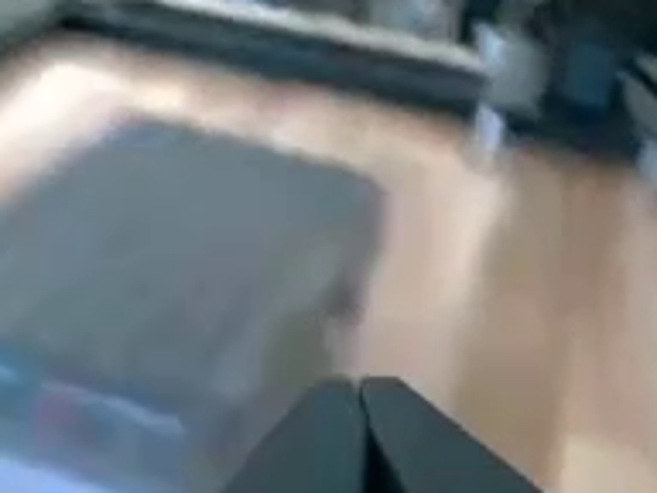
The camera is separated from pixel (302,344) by 360 millimeters.
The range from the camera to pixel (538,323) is 509 millimeters.
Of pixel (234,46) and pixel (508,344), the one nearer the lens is pixel (508,344).
